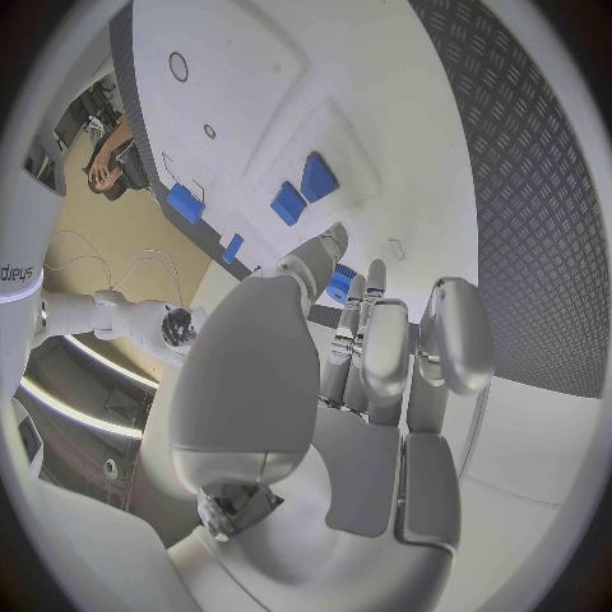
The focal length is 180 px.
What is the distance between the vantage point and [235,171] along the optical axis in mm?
133

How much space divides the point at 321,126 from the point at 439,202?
0.073m

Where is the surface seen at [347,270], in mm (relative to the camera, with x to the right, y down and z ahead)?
(41, -32, 183)

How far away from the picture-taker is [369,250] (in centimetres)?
14.6

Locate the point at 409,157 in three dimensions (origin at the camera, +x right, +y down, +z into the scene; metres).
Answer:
(0.051, -0.061, 0.067)

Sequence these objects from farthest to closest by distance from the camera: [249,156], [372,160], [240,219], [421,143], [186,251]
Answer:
[186,251] → [240,219] → [249,156] → [372,160] → [421,143]

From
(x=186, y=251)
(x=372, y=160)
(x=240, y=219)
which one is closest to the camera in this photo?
(x=372, y=160)

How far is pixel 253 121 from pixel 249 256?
0.230 m

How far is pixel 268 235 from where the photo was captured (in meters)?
0.218

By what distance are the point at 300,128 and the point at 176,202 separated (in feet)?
0.828

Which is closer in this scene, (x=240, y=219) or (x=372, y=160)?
(x=372, y=160)

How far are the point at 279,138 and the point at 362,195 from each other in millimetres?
62

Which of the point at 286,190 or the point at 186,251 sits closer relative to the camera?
the point at 286,190

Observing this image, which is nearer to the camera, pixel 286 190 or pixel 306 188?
pixel 306 188

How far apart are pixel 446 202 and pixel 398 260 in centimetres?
6.5

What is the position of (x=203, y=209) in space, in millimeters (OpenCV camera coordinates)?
(-180, -133, 247)

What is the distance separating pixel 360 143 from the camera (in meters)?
0.075

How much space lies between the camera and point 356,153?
0.079 meters

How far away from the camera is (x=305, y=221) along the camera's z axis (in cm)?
14.7

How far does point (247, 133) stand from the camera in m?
0.094

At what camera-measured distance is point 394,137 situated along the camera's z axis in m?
0.063

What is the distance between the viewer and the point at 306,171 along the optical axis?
3.58 inches
